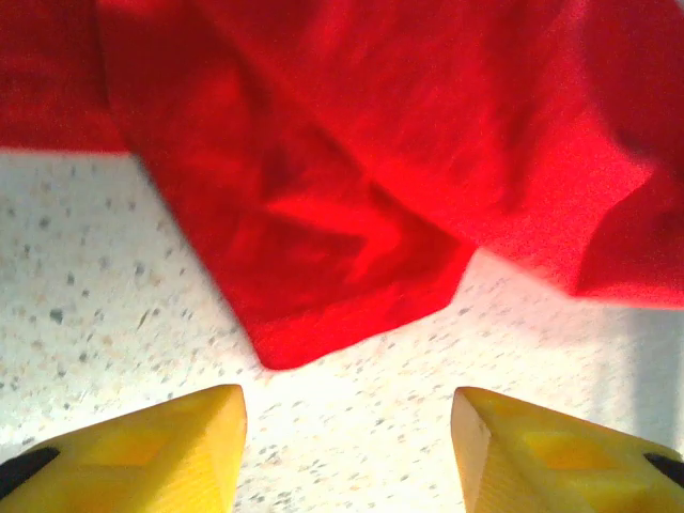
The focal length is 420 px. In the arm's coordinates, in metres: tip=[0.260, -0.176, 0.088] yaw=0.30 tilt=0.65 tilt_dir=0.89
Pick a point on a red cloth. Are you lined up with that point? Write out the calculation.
Red cloth: at (333, 149)
Where the gripper would land if it went straight down: (241, 325)
Error right in the picture ≈ 0.036 m
Error up in the picture ≈ 0.067 m
Picture right, in the arm's axes = (cos(yaw), sin(yaw)) = (cos(0.30), sin(0.30)) = (0.955, 0.296)
Picture up, in the arm's axes = (-sin(yaw), cos(yaw)) = (-0.296, 0.955)
Move = error right × picture right + error up × picture up = 0.036 × (0.955, 0.296) + 0.067 × (-0.296, 0.955) = (0.015, 0.075) m
Target = tip + move = (0.260, -0.176) + (0.015, 0.075) = (0.275, -0.101) m
Length of the move = √(0.015² + 0.075²) = 0.076 m
Lined up (within 0.02 m)? 0.076 ≥ 0.02, so no
